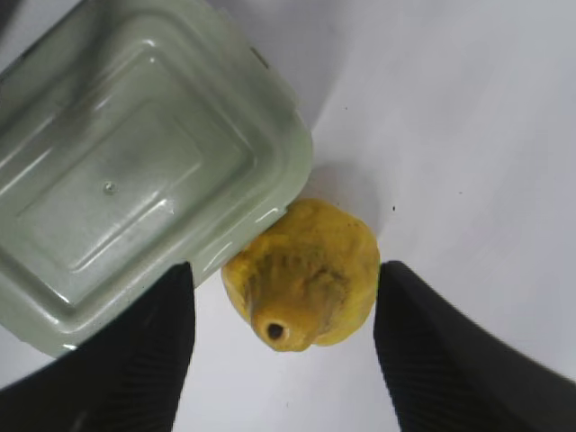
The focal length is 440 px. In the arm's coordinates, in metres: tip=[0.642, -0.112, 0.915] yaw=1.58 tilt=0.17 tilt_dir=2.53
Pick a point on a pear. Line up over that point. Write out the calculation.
Pear: pixel (306, 271)
Spot straight below the gripper: (265, 212)
Offset right in the image: about 0.016 m
Offset up in the image: about -0.023 m
Image right, in the arm's axes = (cos(yaw), sin(yaw)) = (cos(1.58), sin(1.58)) = (-0.009, 1.000)
Image up, in the arm's axes = (-sin(yaw), cos(yaw)) = (-1.000, -0.009)
Move = offset right * image right + offset up * image up = 0.016 * (-0.009, 1.000) + (-0.023) * (-1.000, -0.009) = (0.023, 0.016) m
Target = tip + move = (0.642, -0.112) + (0.023, 0.016) = (0.665, -0.096) m
Length of the move = sqrt(0.023^2 + 0.016^2) = 0.028 m
Already lined up (within 0.02 m)? 0.028 >= 0.02, so no
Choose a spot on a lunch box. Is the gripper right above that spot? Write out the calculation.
Lunch box: pixel (136, 172)
Spot straight below the gripper: (265, 212)
Offset right in the image: about -0.051 m
Offset up in the image: about 0.019 m
Image right, in the arm's axes = (cos(yaw), sin(yaw)) = (cos(1.58), sin(1.58)) = (-0.009, 1.000)
Image up, in the arm's axes = (-sin(yaw), cos(yaw)) = (-1.000, -0.009)
Move = offset right * image right + offset up * image up = -0.051 * (-0.009, 1.000) + 0.019 * (-1.000, -0.009) = (-0.019, -0.051) m
Target = tip + move = (0.642, -0.112) + (-0.019, -0.051) = (0.623, -0.163) m
Length of the move = sqrt((-0.019)^2 + (-0.051)^2) = 0.054 m
Lined up (within 0.02 m)? 0.054 >= 0.02, so no
